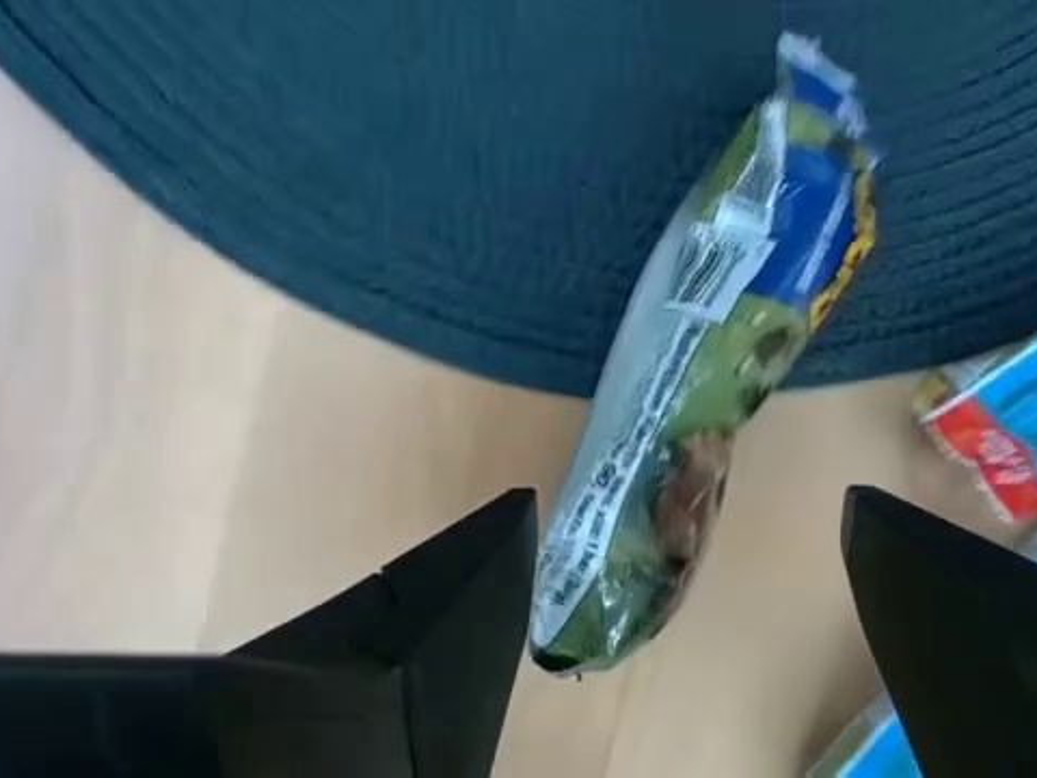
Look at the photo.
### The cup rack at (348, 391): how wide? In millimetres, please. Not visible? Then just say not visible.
not visible

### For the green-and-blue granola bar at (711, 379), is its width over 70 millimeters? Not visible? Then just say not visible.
nope

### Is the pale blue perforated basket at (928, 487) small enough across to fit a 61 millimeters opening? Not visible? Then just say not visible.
not visible

